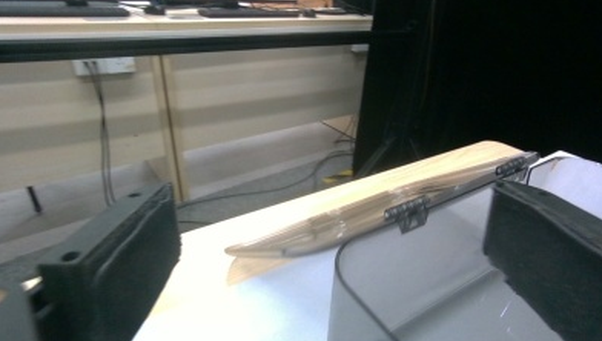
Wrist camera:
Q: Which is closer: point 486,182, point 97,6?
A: Point 486,182 is in front.
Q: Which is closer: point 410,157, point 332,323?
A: Point 332,323 is in front.
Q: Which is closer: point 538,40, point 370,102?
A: Point 538,40 is in front.
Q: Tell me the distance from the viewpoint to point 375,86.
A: Roughly 133 cm.
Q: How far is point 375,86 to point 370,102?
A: Estimated: 6 cm.
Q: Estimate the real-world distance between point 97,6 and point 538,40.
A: Straight line: 159 cm.
